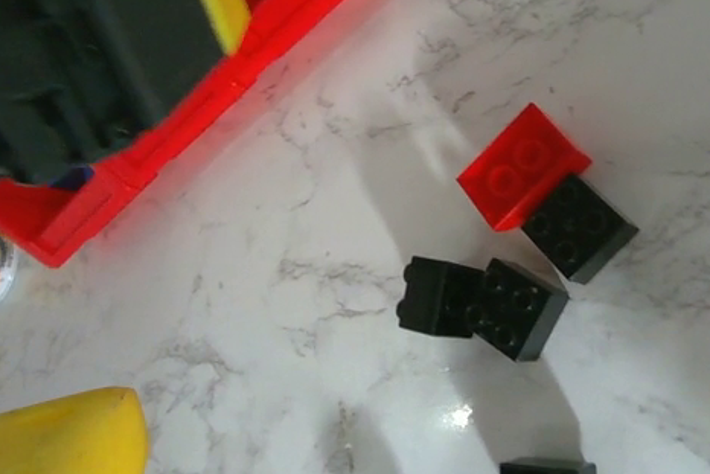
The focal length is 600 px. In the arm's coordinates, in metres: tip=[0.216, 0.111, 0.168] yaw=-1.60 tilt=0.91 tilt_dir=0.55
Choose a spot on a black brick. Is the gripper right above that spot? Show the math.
Black brick: pixel (578, 226)
Going straight down, the gripper lands at: (693, 397)
Offset right in the image ≈ -0.030 m
Offset up in the image ≈ 0.063 m
Image right, in the arm's axes = (cos(yaw), sin(yaw)) = (cos(-1.60), sin(-1.60)) = (-0.029, -1.000)
Image up, in the arm's axes = (-sin(yaw), cos(yaw)) = (1.000, -0.029)
Move = offset right · image right + offset up · image up = -0.030 · (-0.029, -1.000) + 0.063 · (1.000, -0.029) = (0.064, 0.028) m
Target = tip + move = (0.216, 0.111) + (0.064, 0.028) = (0.280, 0.139) m
Distance to move = √(0.064² + 0.028²) = 0.070 m
Lined up (within 0.02 m)? 0.070 ≥ 0.02, so no
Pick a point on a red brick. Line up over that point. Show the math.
Red brick: pixel (521, 165)
Going straight down, the gripper lands at: (693, 397)
Offset right in the image ≈ -0.053 m
Offset up in the image ≈ 0.092 m
Image right, in the arm's axes = (cos(yaw), sin(yaw)) = (cos(-1.60), sin(-1.60)) = (-0.029, -1.000)
Image up, in the arm's axes = (-sin(yaw), cos(yaw)) = (1.000, -0.029)
Move = offset right · image right + offset up · image up = -0.053 · (-0.029, -1.000) + 0.092 · (1.000, -0.029) = (0.094, 0.050) m
Target = tip + move = (0.216, 0.111) + (0.094, 0.050) = (0.310, 0.161) m
Distance to move = √(0.094² + 0.050²) = 0.106 m
Already lined up (within 0.02 m)? 0.106 ≥ 0.02, so no
